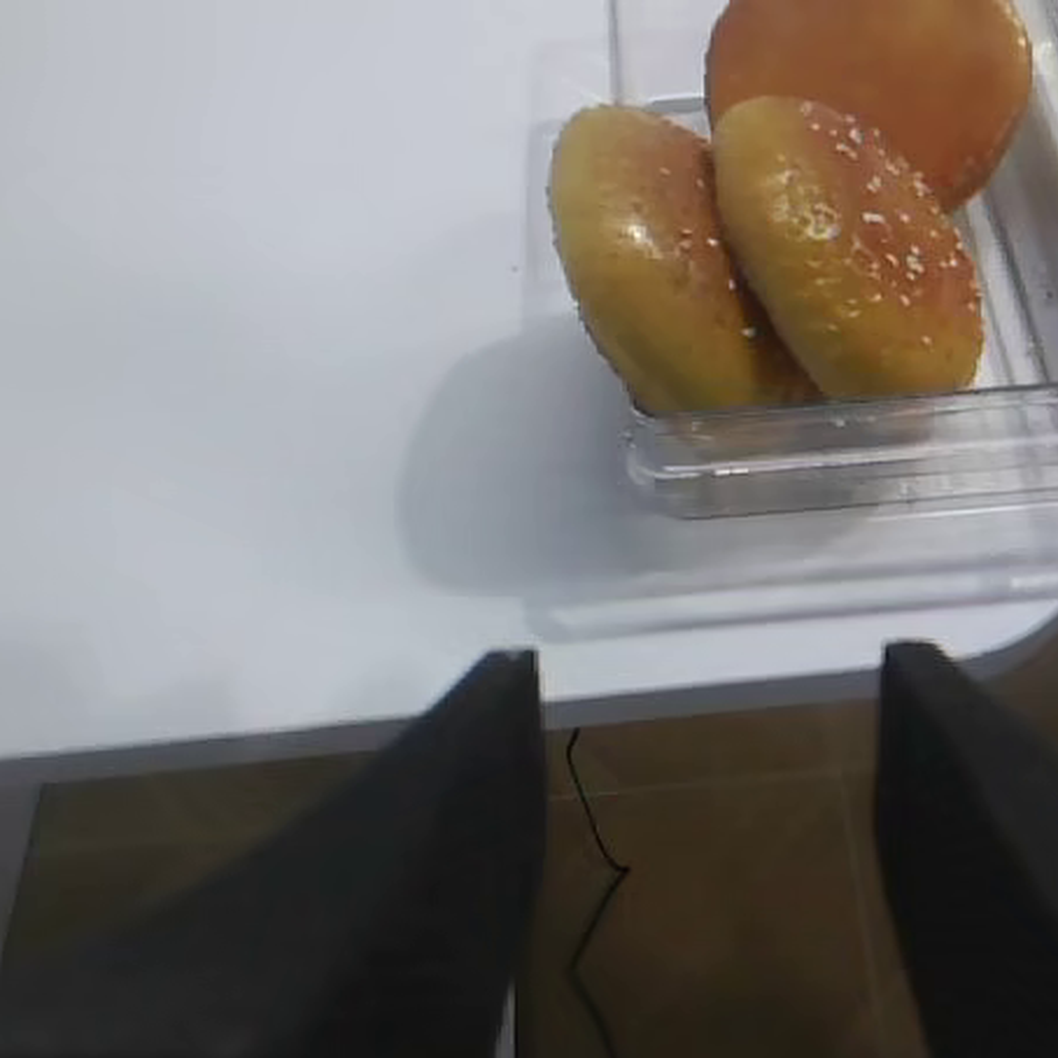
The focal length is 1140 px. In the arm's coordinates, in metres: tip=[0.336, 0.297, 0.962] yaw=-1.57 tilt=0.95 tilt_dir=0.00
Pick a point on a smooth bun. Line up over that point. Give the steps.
Smooth bun: at (879, 71)
Going straight down, the gripper lands at: (702, 1010)
Gap right in the picture ~ 0.056 m
Gap up in the picture ~ 0.248 m
Picture right, in the arm's axes = (cos(yaw), sin(yaw)) = (cos(-1.57), sin(-1.57)) = (0.001, -1.000)
Picture up, in the arm's axes = (-sin(yaw), cos(yaw)) = (1.000, 0.001)
Move = gap right * picture right + gap up * picture up = 0.056 * (0.001, -1.000) + 0.248 * (1.000, 0.001) = (0.248, -0.056) m
Target = tip + move = (0.336, 0.297) + (0.248, -0.056) = (0.584, 0.241) m
Length of the move = sqrt(0.248**2 + (-0.056)**2) = 0.254 m
Lined up to begin with (within 0.02 m)? 0.254 >= 0.02, so no
